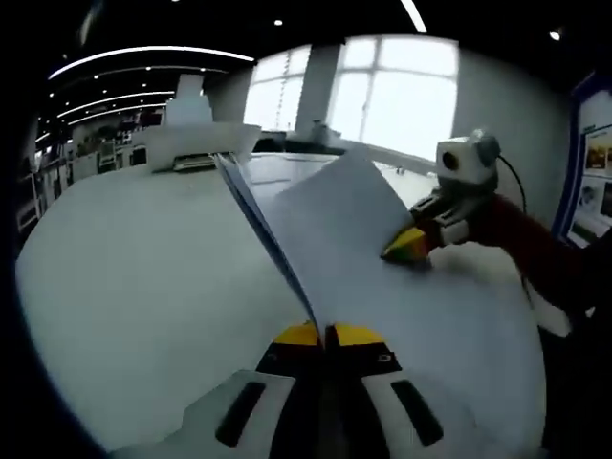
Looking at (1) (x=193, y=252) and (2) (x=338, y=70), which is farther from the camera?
(2) (x=338, y=70)

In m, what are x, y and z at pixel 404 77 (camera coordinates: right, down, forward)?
(1.031, -1.923, 1.860)

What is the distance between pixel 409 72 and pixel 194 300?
289.7cm

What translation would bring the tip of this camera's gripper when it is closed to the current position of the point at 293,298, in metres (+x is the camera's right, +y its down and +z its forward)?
(-0.022, 0.004, 0.029)

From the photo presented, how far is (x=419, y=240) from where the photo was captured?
185 millimetres

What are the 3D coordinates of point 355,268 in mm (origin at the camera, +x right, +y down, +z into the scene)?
(30, 36, 186)

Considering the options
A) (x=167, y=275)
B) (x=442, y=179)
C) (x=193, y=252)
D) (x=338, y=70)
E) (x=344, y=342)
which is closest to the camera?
(x=344, y=342)

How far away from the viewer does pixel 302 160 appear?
36.66 inches

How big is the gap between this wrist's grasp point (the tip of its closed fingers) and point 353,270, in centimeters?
6.8

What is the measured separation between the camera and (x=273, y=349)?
8.0cm

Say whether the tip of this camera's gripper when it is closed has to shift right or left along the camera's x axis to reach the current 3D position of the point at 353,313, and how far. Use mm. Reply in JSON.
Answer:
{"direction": "right", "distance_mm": 25}

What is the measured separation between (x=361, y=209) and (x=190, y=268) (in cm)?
18.0

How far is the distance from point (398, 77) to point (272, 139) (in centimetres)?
182.3

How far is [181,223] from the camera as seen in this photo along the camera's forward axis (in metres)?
0.221

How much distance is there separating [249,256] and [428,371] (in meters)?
0.188

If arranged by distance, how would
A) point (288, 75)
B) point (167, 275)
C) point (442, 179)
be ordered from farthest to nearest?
1. point (288, 75)
2. point (442, 179)
3. point (167, 275)

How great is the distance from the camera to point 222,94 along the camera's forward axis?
4162 mm

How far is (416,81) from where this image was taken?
5.894ft

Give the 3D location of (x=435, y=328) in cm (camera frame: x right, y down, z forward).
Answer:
(9.5, 8.3, 13.6)

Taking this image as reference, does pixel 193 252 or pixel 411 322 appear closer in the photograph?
pixel 411 322

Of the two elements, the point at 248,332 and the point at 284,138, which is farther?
the point at 284,138

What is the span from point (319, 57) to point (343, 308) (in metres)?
3.626

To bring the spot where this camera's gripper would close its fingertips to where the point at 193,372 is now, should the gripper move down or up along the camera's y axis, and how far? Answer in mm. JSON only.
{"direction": "down", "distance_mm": 32}

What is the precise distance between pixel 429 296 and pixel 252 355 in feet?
0.545

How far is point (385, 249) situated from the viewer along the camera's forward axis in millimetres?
207

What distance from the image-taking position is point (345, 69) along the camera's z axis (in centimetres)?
227.4

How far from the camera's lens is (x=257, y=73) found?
3.281 metres
